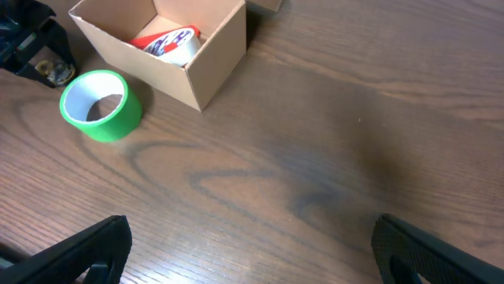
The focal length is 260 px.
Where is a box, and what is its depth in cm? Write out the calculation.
Pixel: (114, 20)
Edges: (101, 55), (242, 55)
Size in pixels = 242 - 101 = 141 px
Actual size: about 22.0 cm
Distance from the camera = focal length * actual size / size in pixels = 260 * 22.0 / 141 = 40.6 cm
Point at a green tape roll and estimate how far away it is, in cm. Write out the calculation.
Pixel: (98, 84)
Edges: (75, 79), (128, 133)
Size in pixels = sqrt((128 - 75)^2 + (133 - 79)^2) = 76 px
Actual size: about 9.9 cm
Distance from the camera = focal length * actual size / size in pixels = 260 * 9.9 / 76 = 33.9 cm
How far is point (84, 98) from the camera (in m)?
0.366
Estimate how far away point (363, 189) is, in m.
0.333
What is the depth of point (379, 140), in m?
0.361
